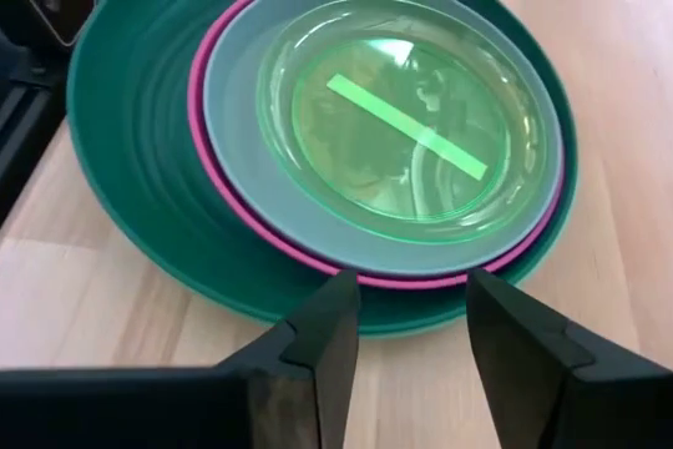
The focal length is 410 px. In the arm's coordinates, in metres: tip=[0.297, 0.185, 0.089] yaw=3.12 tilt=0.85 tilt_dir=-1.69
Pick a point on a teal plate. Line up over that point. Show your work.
Teal plate: pixel (165, 205)
Spot straight below the gripper: (388, 342)
Gap right in the image: about -0.098 m
Gap up in the image: about 0.055 m
Image right, in the arm's axes = (cos(yaw), sin(yaw)) = (cos(3.12), sin(3.12)) = (-1.000, 0.022)
Image up, in the arm's axes = (-sin(yaw), cos(yaw)) = (-0.022, -1.000)
Move = gap right * image right + gap up * image up = -0.098 * (-1.000, 0.022) + 0.055 * (-0.022, -1.000) = (0.097, -0.057) m
Goal = tip + move = (0.297, 0.185) + (0.097, -0.057) = (0.394, 0.128) m
Distance to move = sqrt(0.097^2 + (-0.057)^2) = 0.113 m
Lined up already (within 0.02 m)? 0.113 >= 0.02, so no
